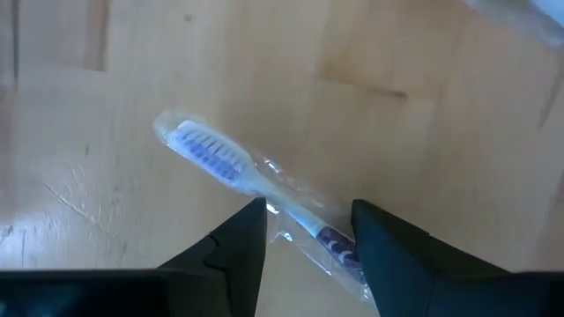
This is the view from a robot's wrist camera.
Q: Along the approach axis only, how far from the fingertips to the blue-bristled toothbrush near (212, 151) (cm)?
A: Roughly 1.1 centimetres.
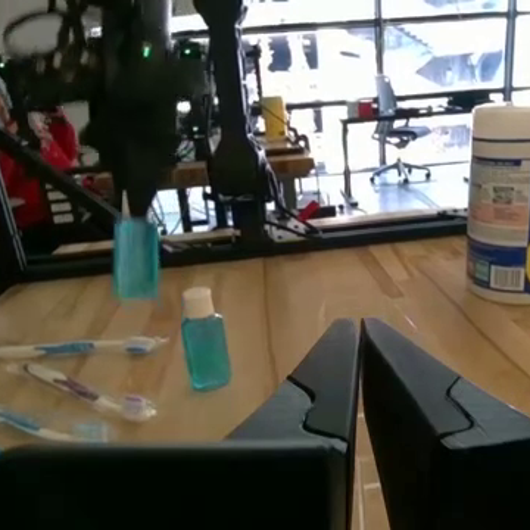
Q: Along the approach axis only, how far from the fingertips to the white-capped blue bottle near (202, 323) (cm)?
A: Roughly 25.7 centimetres.
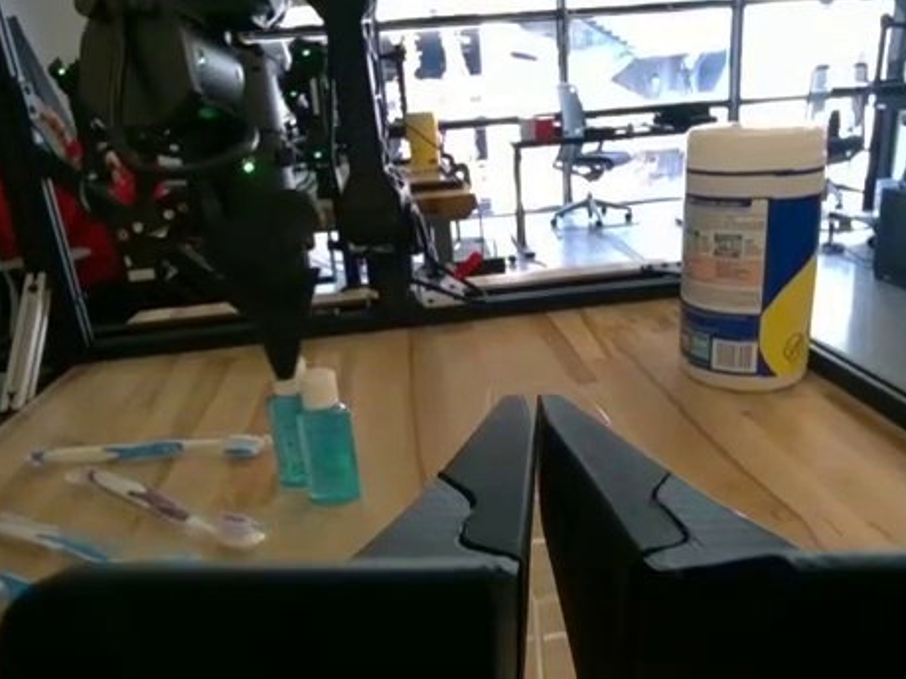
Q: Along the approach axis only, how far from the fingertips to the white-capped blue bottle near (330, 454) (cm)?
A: Roughly 25.6 centimetres.
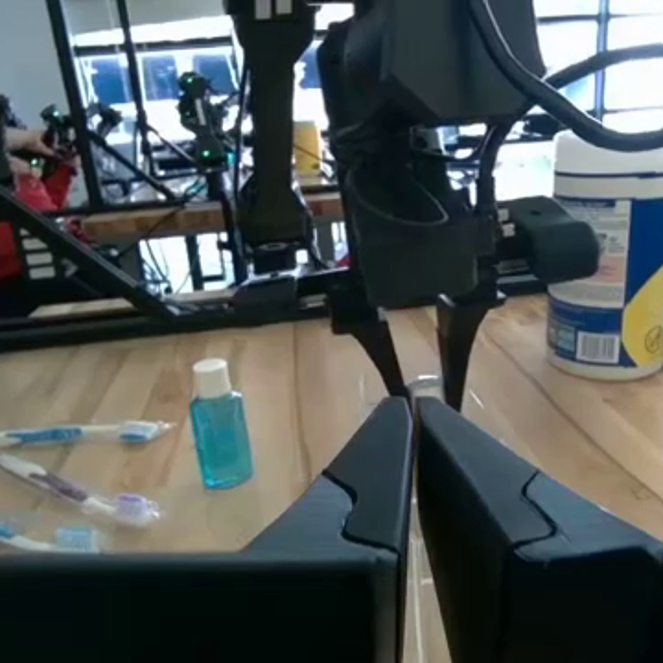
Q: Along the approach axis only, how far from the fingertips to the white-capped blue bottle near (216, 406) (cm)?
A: Roughly 25.8 centimetres.
